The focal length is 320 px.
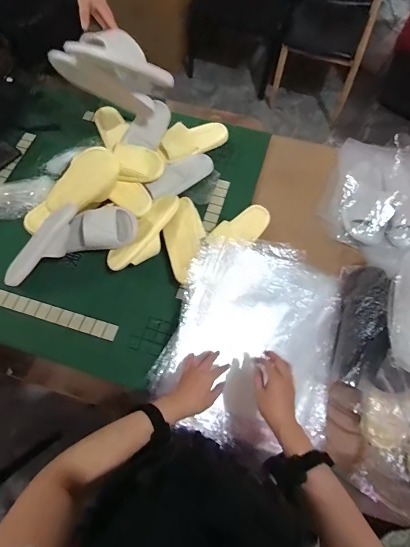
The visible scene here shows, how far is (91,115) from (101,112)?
0.157 feet

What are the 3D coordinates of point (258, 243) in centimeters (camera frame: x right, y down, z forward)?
(13.0, -7.4, 77.4)

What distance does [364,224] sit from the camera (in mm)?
829

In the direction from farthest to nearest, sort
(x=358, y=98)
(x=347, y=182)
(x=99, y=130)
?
(x=358, y=98)
(x=99, y=130)
(x=347, y=182)

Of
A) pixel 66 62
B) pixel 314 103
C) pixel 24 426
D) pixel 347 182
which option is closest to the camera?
pixel 66 62

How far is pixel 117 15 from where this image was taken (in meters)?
1.685

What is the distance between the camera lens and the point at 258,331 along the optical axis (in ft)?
2.337

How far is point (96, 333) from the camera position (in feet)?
2.513

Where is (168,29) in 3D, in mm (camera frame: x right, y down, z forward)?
(-201, -1364, 1774)

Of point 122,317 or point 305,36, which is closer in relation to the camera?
point 122,317

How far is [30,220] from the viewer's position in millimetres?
835

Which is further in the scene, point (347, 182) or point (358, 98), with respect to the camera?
point (358, 98)

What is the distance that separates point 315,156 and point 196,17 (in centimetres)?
134.0

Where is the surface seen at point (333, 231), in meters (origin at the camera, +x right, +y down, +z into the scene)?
(0.346, -0.113, 0.858)

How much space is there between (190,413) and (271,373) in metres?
0.159

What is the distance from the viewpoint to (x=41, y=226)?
81.5 centimetres

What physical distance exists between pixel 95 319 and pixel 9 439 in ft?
2.554

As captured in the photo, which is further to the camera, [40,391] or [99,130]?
[40,391]

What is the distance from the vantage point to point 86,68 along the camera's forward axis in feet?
2.452

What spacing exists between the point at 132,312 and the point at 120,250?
0.155 metres

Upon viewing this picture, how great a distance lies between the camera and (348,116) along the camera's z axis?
1692mm

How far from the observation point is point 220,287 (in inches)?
28.40

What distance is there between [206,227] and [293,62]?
1.622 meters
